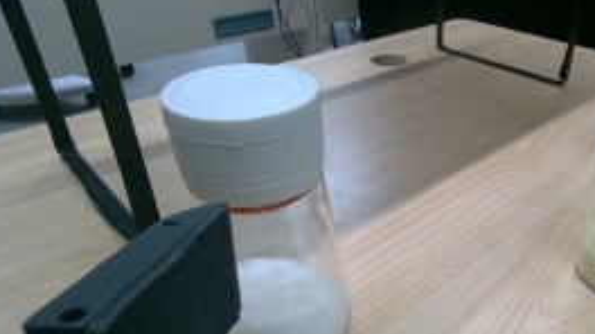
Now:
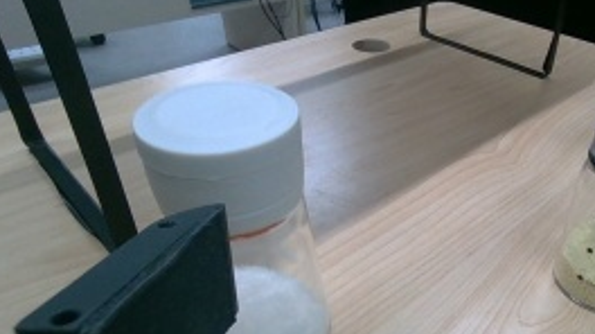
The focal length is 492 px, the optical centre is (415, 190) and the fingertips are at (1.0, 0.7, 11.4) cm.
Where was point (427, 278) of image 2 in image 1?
[446, 272]
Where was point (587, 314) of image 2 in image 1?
out of view
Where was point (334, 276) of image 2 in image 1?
[354, 269]
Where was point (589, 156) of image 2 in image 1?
out of view
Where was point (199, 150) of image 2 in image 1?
[223, 116]
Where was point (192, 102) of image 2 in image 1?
[218, 78]
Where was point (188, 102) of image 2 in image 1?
[214, 78]
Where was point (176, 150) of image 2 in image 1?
[201, 116]
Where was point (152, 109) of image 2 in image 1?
[179, 84]
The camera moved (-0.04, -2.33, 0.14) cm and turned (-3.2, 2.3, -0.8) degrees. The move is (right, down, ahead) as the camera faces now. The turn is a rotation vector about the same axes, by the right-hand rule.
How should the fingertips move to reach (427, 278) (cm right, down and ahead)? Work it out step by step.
In image 1: (446, 272)
Lens distortion: small
Corrected for the turn = (446, 272) rotated by (3.2, -2.3, 0.8) degrees = (425, 244)
Parallax in y = 244 - 278 = -34 px
Pixels from centre = 244 - 190 = 54 px
Depth = (focal length * move down - pixels from centre * move ahead) / parallax = (492 * (-2.33) - 54 * 0.14) / (-34) = (-1146.36 - 7.56) / (-34) = -1153.92 / (-34) = 33.9 cm
Right of the camera = (x - centre x) * depth / focal length = (427 - 415) * 33.9 / 492 = 0.8 cm
Down from the camera = (y - centre y) * depth / focal length = (278 - 190) * 33.9 / 492 = 6.1 cm
From the fingertips = (right, down, depth) - fingertips = (0.8, 6.1, 33.9) - (1.0, 0.7, 11.4) = (-0.2, 5.4, 22.5) cm
Between the fingers? no
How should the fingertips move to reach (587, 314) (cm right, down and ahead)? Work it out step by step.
In image 1: out of view, so can't triangulate
Depth: about 31.2 cm
Right of the camera = (x - centre x) * depth / focal length = (587 - 415) * 31.2 / 492 = 10.9 cm
Down from the camera = (y - centre y) * depth / focal length = (314 - 190) * 31.2 / 492 = 7.9 cm
From the fingertips = (right, down, depth) - fingertips = (10.9, 7.9, 31.2) - (1.0, 0.7, 11.4) = (9.9, 7.2, 19.8) cm
Between the fingers? no
